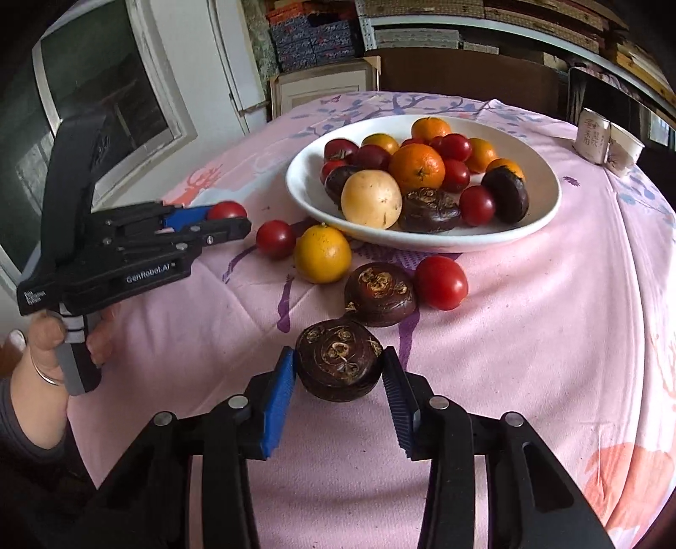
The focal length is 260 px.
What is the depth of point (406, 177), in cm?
18.1
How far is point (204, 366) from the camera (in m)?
0.149
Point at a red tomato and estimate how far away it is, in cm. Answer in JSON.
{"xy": [440, 281], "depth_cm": 13.2}
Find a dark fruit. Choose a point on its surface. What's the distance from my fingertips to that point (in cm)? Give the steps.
Where the fingertips would meet: at (342, 359), depth ~ 12.9 cm
Dark fruit: at (339, 366), depth ~ 11.2 cm
Forward = object depth - fingertip depth = 11.2 - 12.9 = -1.7 cm
Right of the fingertips ~ -0.2 cm
Down from the fingertips ~ -0.2 cm
Straight-line distance = sqrt(forward**2 + right**2 + down**2) = sqrt((-1.7)**2 + (-0.2)**2 + (-0.2)**2) = 1.7 cm
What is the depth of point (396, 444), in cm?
10.5
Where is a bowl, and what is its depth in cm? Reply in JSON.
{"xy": [477, 239], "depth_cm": 12.7}
